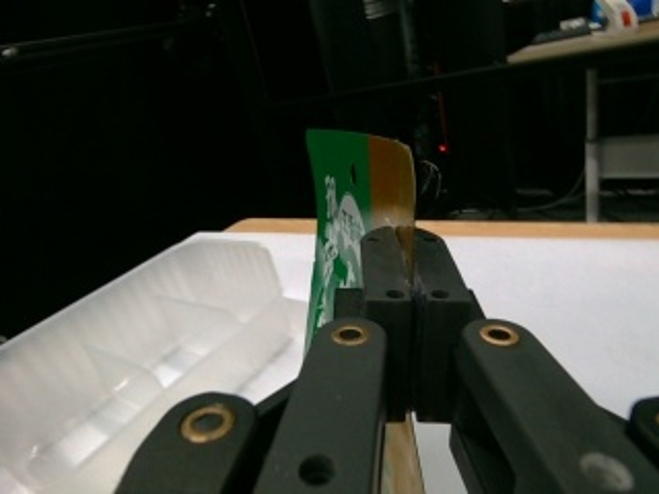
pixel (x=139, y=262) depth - 1.4 metres
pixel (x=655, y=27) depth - 1.0 metres
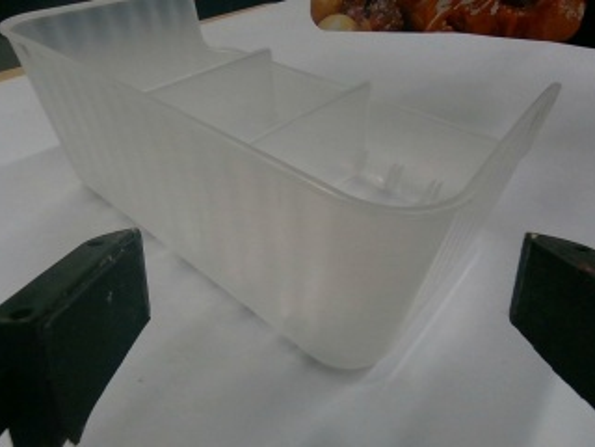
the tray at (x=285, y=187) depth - 0.1 metres
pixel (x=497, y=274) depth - 0.2 metres
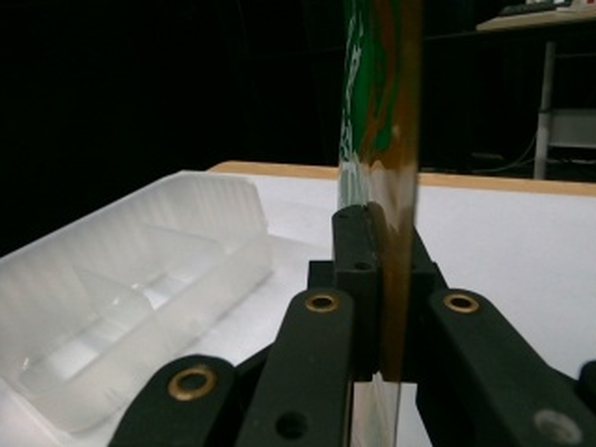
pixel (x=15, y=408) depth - 0.3 metres
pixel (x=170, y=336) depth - 0.3 metres
